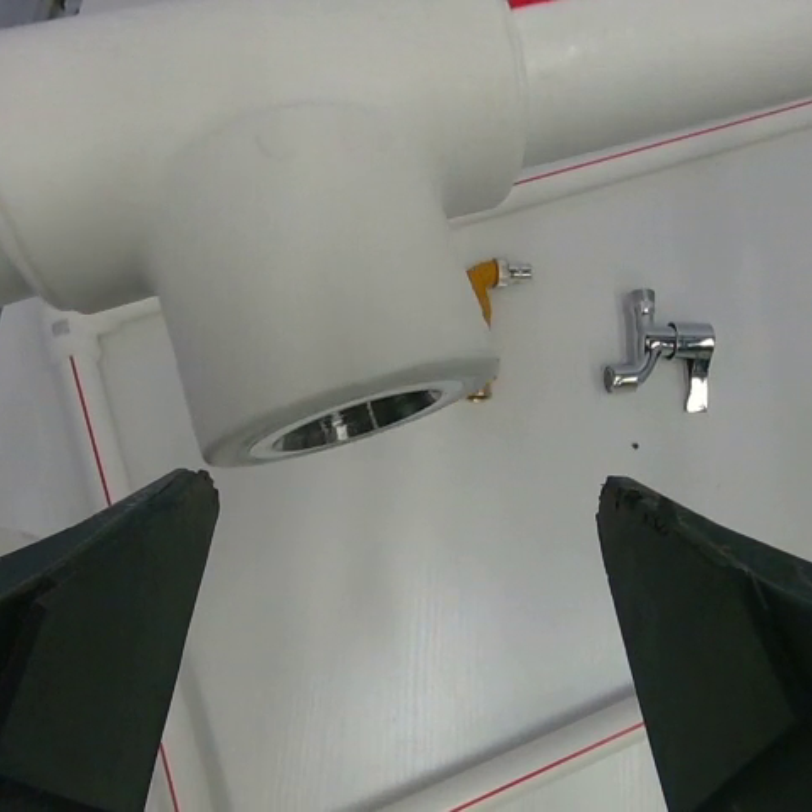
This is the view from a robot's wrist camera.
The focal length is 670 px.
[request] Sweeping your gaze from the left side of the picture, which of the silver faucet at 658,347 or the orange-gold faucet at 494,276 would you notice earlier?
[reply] the orange-gold faucet
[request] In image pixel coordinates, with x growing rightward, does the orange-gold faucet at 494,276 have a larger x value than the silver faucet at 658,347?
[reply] no
